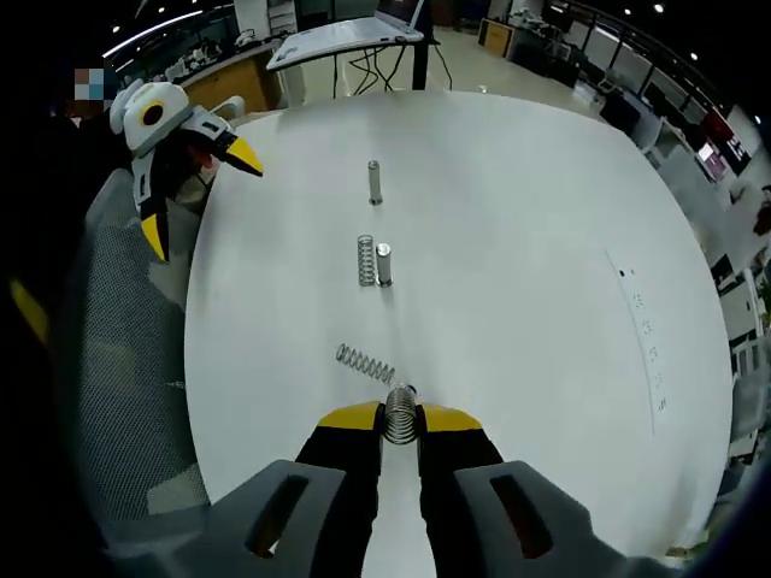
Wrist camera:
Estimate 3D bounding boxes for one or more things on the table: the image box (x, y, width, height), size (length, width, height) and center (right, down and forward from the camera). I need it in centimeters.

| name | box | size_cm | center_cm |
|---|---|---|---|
| silver metal pin | [376, 243, 17, 44] | [1.1, 1.0, 5.8] | [-0.2, -1.8, 22.3] |
| silver metal pin | [367, 160, 16, 46] | [1.2, 1.0, 5.8] | [-1.2, -11.3, 26.4] |

